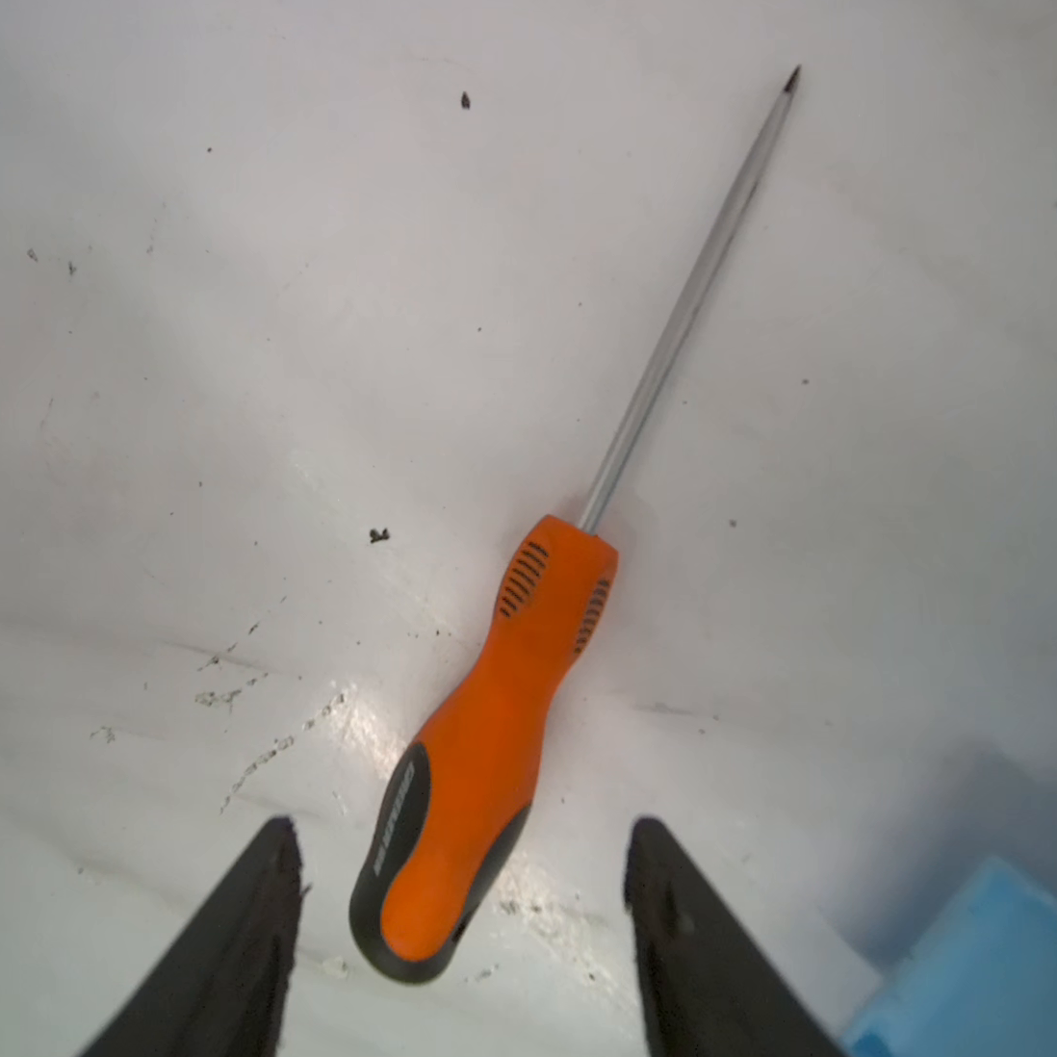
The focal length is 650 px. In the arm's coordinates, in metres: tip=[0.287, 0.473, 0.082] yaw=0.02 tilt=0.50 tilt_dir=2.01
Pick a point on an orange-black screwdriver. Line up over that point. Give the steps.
Orange-black screwdriver: pixel (459, 791)
Going straight down, the gripper lands at: (494, 748)
Gap right in the image ≈ -0.007 m
Gap up in the image ≈ -0.008 m
Image right, in the arm's axes = (cos(yaw), sin(yaw)) = (cos(0.02), sin(0.02)) = (1.000, 0.020)
Image up, in the arm's axes = (-sin(yaw), cos(yaw)) = (-0.020, 1.000)
Move = gap right · image right + gap up · image up = -0.007 · (1.000, 0.020) + (-0.008) · (-0.020, 1.000) = (-0.007, -0.008) m
Goal = tip + move = (0.287, 0.473) + (-0.007, -0.008) = (0.280, 0.465) m
Distance to move = √((-0.007)² + (-0.008)²) = 0.011 m
Already lined up (within 0.02 m)? 0.011 < 0.02, so yes
